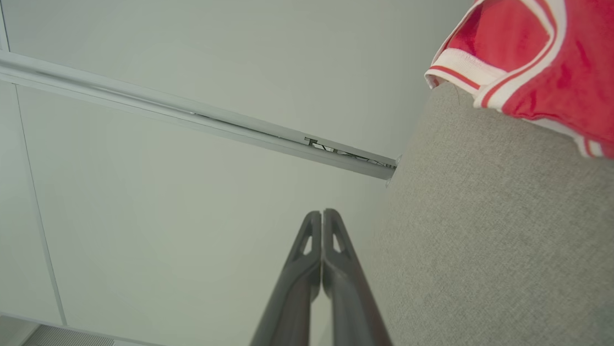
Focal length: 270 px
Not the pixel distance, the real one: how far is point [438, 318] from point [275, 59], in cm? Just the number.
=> 63.2
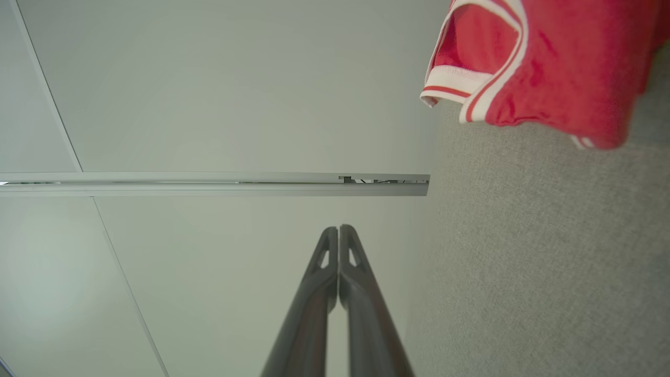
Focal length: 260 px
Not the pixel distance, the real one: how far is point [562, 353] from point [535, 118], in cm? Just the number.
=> 14.8
